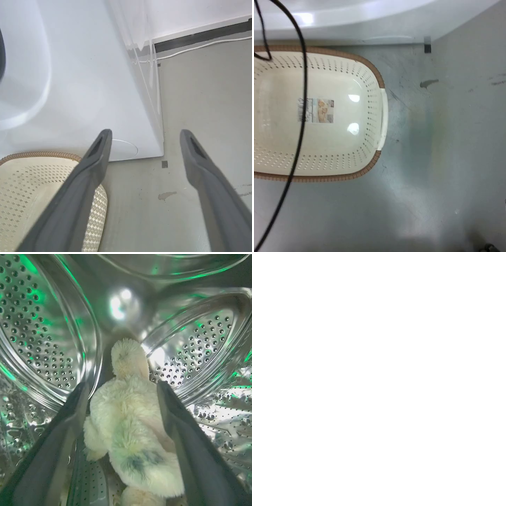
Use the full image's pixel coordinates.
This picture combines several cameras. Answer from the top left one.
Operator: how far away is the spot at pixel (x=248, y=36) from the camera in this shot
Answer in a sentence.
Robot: The z-distance from the camera to the spot at pixel (x=248, y=36) is 0.619m.
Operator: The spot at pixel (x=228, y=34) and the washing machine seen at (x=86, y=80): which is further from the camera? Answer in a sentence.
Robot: Depth comparison of the spot at pixel (x=228, y=34) and the washing machine seen at (x=86, y=80): the farther is the spot at pixel (x=228, y=34).
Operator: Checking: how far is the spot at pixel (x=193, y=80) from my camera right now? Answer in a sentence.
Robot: Looking through the camera, the spot at pixel (x=193, y=80) is about 0.599m away.
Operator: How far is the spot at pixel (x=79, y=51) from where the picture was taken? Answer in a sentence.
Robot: The photo places the spot at pixel (x=79, y=51) at a depth of 0.217m.
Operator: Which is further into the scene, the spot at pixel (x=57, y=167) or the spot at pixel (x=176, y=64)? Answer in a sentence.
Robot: Depth comparison of the spot at pixel (x=57, y=167) and the spot at pixel (x=176, y=64): the farther is the spot at pixel (x=176, y=64).
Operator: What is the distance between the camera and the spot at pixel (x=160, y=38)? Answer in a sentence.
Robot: From the viewpoint of this photo, the spot at pixel (x=160, y=38) is 0.717m away.
